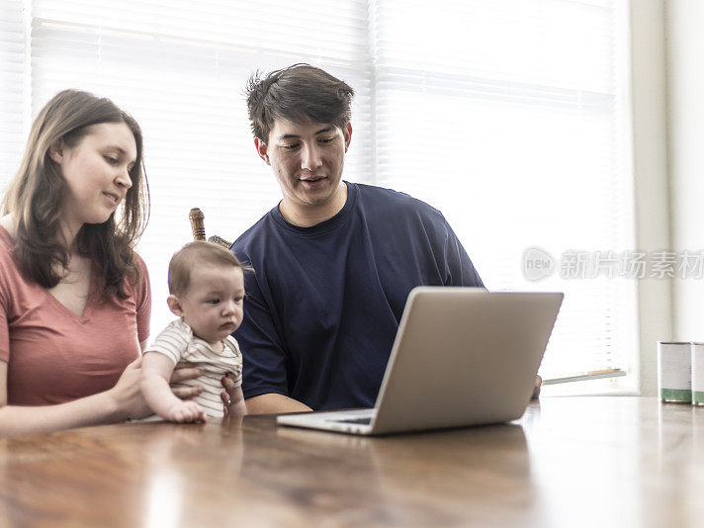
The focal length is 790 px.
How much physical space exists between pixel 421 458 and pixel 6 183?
2.14 m

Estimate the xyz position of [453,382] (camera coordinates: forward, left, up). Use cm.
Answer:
(117, -15, -18)

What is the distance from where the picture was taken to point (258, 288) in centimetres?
208

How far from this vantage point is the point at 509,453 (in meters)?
1.02

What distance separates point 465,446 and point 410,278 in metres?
1.11

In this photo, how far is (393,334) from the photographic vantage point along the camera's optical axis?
82.5 inches

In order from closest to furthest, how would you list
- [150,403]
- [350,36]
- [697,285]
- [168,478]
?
[168,478] → [150,403] → [350,36] → [697,285]

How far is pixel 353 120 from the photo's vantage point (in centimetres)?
345

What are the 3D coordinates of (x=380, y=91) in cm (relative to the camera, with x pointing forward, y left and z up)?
(356, -13, 78)

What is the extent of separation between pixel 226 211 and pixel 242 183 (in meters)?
0.13

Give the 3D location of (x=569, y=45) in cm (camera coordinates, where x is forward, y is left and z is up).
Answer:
(418, -115, 116)

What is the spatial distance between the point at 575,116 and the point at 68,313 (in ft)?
10.6

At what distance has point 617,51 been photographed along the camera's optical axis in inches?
169

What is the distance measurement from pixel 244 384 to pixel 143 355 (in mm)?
489

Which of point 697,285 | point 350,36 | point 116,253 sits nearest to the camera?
point 116,253

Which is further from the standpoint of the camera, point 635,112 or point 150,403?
point 635,112

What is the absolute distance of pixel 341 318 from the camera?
2.09 m

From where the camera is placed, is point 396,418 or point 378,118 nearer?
point 396,418

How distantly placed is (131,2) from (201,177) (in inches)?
27.1

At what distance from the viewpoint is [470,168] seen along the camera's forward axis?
12.5 feet

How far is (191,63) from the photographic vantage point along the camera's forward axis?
9.96 ft

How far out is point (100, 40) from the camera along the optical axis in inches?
112

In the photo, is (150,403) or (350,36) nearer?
(150,403)
